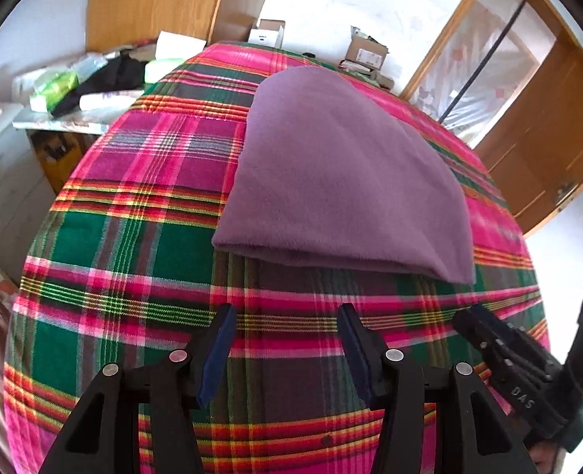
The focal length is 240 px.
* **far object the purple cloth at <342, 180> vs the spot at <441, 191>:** The spot at <441, 191>.
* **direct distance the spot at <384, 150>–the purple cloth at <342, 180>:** 7 centimeters.
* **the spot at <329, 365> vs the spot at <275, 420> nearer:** The spot at <275, 420>.
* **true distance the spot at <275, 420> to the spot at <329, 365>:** 4 centimeters.
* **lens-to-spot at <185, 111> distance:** 20 centimeters.
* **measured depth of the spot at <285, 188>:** 12 centimeters.
